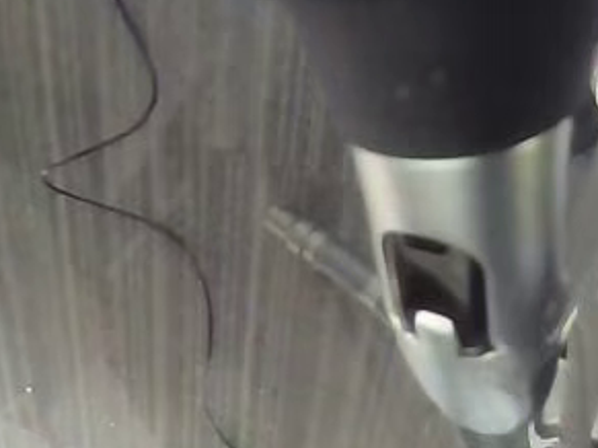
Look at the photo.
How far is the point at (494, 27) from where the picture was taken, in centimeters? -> It's roughly 9.5 cm from the lens.
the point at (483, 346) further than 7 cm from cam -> yes
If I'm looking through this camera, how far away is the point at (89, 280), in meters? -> 0.840 m from the camera.
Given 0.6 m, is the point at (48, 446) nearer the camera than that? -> no
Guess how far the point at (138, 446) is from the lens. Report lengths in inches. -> It's 36.3 in away.
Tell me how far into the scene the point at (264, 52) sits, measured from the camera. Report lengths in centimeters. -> Roughly 65.2 cm from the viewpoint.
